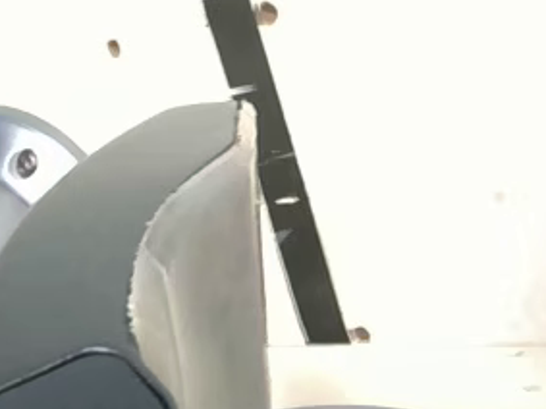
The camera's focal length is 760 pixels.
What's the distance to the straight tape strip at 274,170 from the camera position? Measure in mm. 287 mm.
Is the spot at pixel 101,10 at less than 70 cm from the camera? Yes.
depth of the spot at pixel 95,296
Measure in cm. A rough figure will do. 8 cm.
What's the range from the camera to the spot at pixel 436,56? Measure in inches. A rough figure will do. 10 in.
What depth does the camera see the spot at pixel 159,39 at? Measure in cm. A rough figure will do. 28 cm.
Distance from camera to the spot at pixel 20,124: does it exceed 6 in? Yes.
